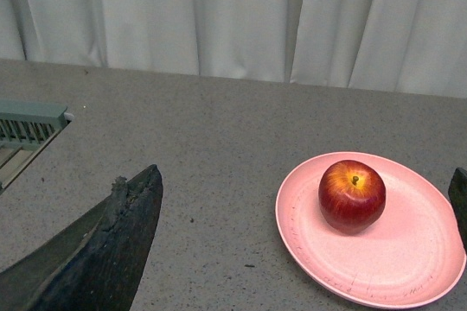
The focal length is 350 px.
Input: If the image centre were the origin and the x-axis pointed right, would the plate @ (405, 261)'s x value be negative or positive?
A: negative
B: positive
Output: B
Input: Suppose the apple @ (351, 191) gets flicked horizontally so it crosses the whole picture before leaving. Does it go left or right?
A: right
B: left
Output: B
